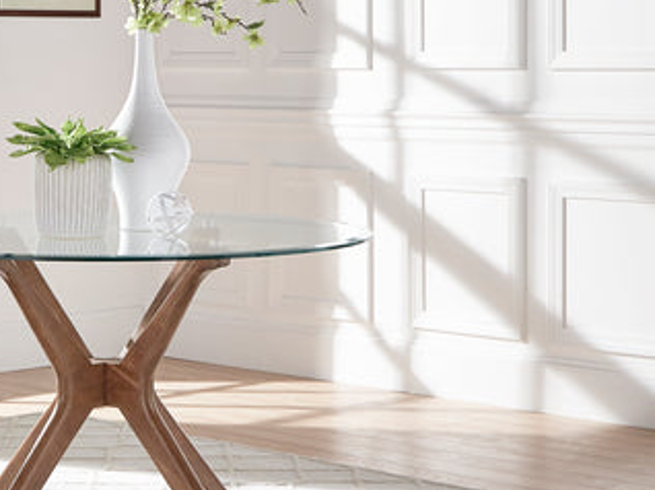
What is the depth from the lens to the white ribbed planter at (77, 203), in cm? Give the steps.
Opposite edges: (72, 161), (72, 239)
Actual size across the view ≈ 18.0 cm
Size in pixels = 239 − 161 = 78 px
Focal length ≈ 1720 px
Distance = focal length × actual size / size in pixels = 1720 × 18.0 / 78 = 396.9 cm
